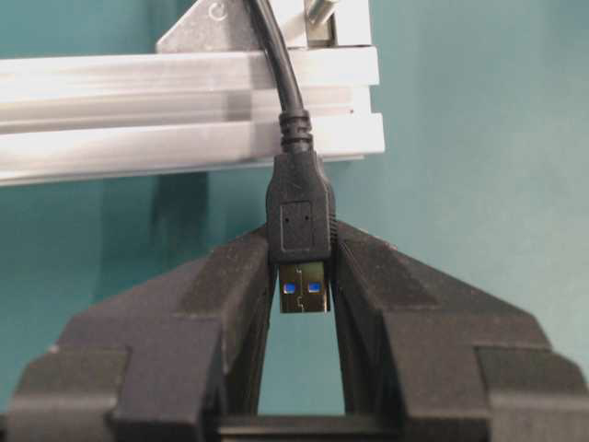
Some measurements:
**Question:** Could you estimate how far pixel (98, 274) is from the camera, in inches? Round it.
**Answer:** The depth is 5 inches.

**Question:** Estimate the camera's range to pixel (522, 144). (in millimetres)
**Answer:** Looks like 198 millimetres.

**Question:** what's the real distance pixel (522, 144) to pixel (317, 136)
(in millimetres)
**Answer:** Roughly 84 millimetres.

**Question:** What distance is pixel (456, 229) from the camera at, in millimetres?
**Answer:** Depth: 194 millimetres.

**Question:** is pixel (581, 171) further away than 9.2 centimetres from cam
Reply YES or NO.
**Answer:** YES

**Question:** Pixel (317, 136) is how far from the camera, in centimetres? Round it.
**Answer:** Estimated at 15 centimetres.

